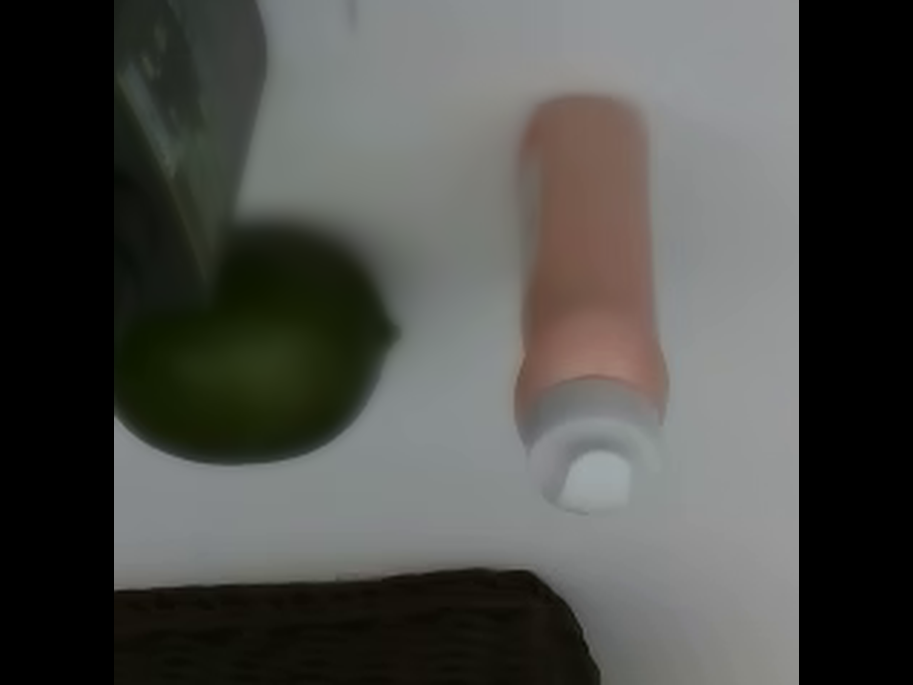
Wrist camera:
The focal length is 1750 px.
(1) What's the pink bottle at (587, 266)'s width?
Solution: That'd be about 3cm.
